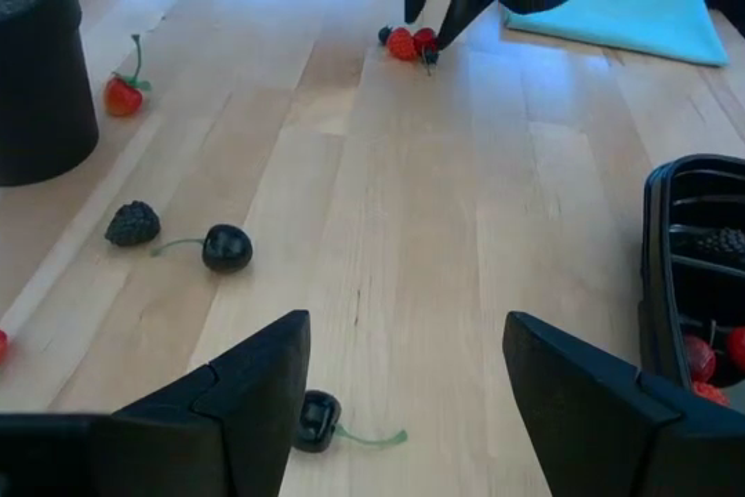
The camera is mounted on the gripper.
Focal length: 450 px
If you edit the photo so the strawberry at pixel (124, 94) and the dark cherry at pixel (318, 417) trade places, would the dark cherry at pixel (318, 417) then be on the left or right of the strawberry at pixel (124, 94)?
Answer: Left
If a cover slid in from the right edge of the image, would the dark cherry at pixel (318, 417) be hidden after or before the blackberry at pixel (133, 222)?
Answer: Before
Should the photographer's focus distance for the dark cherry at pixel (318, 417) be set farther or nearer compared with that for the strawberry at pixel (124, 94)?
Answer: Nearer
